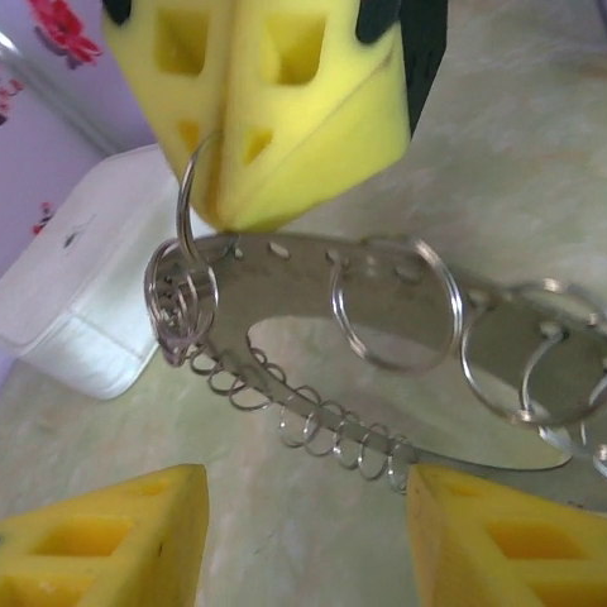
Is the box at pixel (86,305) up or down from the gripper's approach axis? down
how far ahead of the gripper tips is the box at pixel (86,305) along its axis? 28.6 centimeters
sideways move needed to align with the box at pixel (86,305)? 18.4 centimeters left
